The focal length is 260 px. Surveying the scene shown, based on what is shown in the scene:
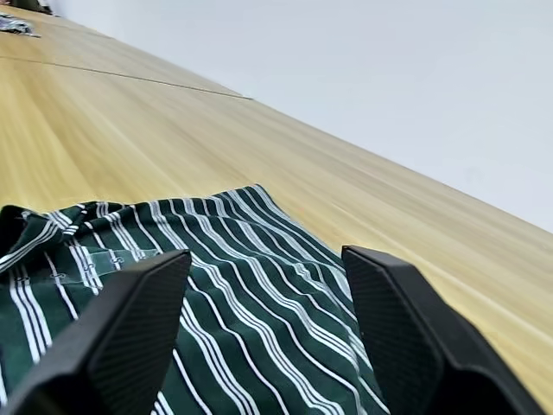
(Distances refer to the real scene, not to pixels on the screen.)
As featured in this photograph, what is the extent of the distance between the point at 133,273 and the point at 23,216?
0.188 m

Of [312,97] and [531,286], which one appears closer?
[531,286]

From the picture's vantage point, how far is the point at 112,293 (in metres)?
0.066

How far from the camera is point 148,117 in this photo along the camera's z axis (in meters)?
0.482

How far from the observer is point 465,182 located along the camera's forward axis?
560 millimetres

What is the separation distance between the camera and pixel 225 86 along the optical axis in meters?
0.916

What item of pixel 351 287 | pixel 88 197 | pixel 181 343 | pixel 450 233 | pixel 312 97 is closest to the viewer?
pixel 351 287

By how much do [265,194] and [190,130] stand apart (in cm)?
24.0

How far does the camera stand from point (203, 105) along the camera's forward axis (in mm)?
653

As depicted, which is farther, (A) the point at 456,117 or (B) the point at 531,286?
(A) the point at 456,117

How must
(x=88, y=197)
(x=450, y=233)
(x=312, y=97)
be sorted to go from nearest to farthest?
1. (x=88, y=197)
2. (x=450, y=233)
3. (x=312, y=97)

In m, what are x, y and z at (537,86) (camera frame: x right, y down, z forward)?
(0.457, -0.238, 0.448)

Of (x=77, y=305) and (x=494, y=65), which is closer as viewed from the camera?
(x=77, y=305)

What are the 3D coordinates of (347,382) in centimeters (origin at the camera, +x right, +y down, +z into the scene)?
(4.5, 10.0, 16.5)

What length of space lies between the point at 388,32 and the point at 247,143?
16.13 inches

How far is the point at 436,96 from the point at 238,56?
60.7cm

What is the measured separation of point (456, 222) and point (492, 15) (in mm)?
377

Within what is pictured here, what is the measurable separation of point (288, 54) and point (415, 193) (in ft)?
1.740

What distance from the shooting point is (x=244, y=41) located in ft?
2.655

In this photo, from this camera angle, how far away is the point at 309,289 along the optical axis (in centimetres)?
22.0

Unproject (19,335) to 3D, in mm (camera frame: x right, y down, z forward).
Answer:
(-143, 63, 144)

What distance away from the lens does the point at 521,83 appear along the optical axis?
461mm

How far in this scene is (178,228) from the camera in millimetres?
249
